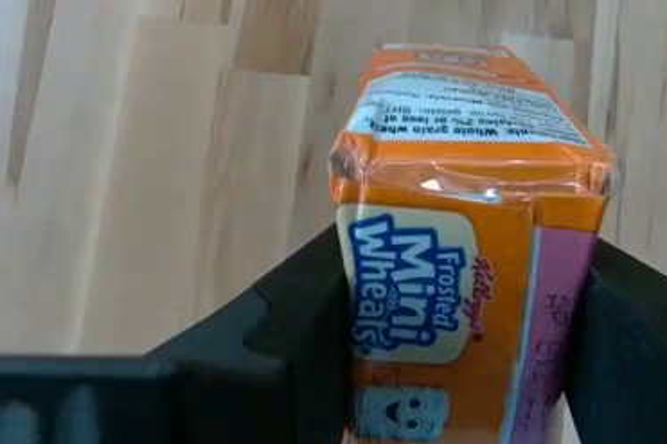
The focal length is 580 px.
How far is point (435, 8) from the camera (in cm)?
28.2
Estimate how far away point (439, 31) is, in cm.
28.0
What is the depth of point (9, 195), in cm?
28.0
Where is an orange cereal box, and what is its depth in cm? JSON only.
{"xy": [470, 169], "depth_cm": 7.8}
